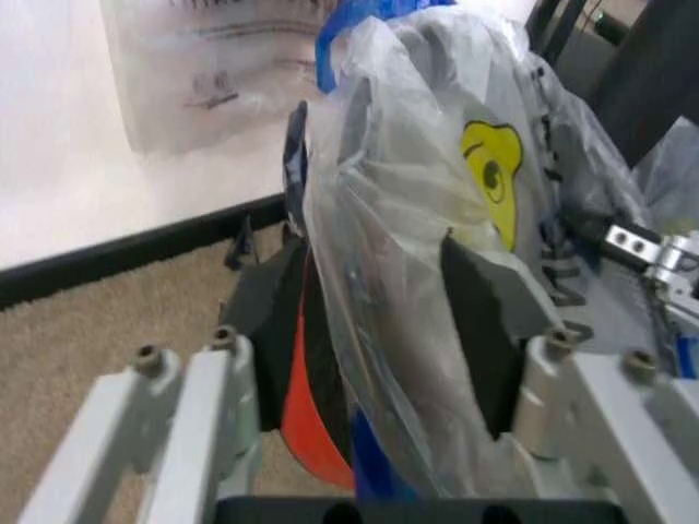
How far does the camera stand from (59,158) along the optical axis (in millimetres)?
378

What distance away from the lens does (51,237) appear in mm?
429

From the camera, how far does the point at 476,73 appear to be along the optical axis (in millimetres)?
208

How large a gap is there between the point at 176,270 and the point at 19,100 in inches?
9.60

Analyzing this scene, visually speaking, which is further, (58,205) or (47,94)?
(58,205)

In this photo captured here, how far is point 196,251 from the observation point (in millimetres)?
557

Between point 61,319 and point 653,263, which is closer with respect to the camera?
point 653,263

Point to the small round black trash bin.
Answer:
(327, 360)

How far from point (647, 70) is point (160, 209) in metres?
0.83

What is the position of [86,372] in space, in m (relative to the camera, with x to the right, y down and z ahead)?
(-0.325, 0.101, 0.441)

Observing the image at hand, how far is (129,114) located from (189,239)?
234mm

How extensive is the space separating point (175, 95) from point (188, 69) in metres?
0.02

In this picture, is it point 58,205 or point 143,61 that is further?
point 58,205

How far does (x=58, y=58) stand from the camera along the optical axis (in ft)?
1.06

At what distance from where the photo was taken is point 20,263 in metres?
0.43

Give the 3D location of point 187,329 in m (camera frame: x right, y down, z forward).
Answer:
(-0.225, 0.068, 0.501)

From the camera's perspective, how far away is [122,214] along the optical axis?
461mm

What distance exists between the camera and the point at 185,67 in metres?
0.33
